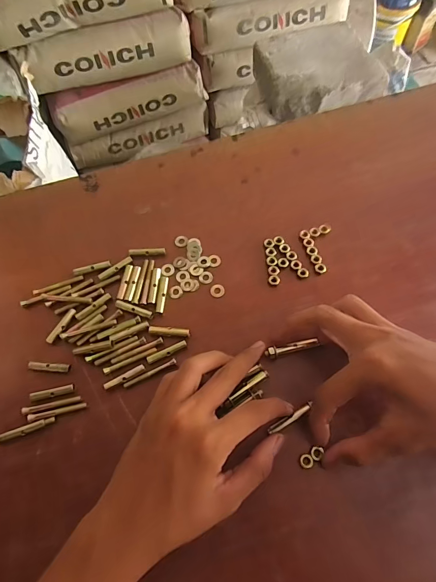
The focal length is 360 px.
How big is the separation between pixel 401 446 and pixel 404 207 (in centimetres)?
25.0

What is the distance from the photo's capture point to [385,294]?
1.103 feet

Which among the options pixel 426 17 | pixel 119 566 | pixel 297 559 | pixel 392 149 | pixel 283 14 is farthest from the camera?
pixel 426 17

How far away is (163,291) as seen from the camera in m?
0.345

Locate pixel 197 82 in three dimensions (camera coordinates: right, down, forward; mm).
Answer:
(-53, -548, 949)

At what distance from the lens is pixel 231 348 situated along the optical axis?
322 mm

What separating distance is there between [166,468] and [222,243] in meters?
0.214

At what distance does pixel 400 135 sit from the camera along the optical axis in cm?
41.9

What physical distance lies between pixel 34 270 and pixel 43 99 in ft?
2.524

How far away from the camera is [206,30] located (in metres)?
0.871

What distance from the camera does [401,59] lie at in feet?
2.423

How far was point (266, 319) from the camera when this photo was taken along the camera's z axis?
13.21 inches

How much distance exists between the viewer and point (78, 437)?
0.964 feet

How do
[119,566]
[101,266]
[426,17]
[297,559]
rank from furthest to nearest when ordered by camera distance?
[426,17]
[101,266]
[297,559]
[119,566]

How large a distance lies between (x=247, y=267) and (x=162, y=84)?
789 millimetres

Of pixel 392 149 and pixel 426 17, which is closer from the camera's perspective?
pixel 392 149

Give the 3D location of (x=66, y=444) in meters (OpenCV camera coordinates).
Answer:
(-0.122, 0.124, 0.292)

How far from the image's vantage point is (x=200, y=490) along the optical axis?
23.5 centimetres

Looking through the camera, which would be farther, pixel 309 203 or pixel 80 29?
pixel 80 29

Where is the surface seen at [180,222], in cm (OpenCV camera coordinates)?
(-4.0, -7.3, 38.3)

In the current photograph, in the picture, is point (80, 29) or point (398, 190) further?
point (80, 29)

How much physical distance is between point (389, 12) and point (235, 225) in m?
1.617

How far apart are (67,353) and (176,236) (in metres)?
0.154
